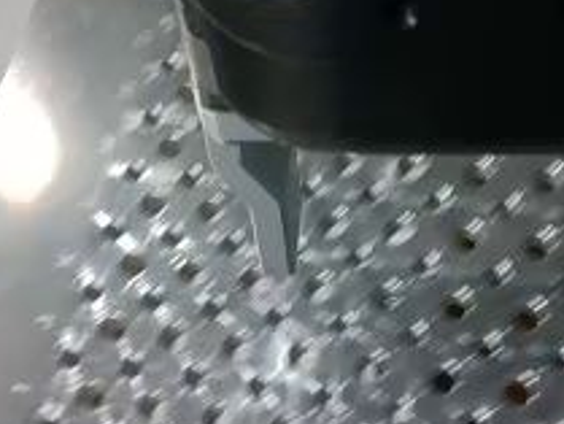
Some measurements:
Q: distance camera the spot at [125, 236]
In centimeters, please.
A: 26.4 cm
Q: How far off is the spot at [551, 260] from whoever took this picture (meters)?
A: 0.219 m
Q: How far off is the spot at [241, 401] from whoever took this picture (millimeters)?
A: 233 mm
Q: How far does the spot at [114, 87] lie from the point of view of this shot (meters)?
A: 0.287 m
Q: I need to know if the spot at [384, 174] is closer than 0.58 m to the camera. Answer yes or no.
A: yes
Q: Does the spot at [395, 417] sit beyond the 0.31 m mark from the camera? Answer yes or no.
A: no
